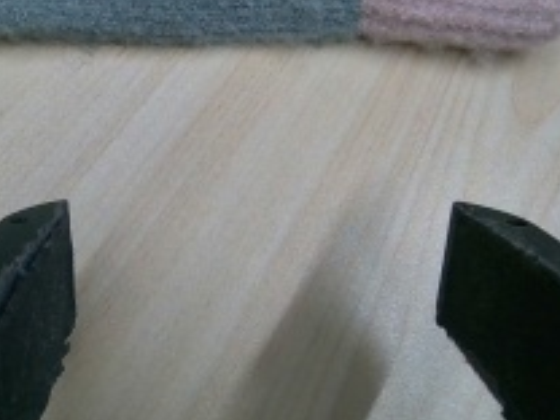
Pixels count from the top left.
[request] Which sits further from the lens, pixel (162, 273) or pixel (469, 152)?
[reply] pixel (469, 152)
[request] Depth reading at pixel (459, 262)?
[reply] 8.8 centimeters
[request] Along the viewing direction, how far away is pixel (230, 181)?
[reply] 12.4 centimeters
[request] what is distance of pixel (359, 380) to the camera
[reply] 11.6 centimeters
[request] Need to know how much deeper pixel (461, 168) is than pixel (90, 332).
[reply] 3.6 centimeters
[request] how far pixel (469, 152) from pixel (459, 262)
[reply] 6.3 centimeters
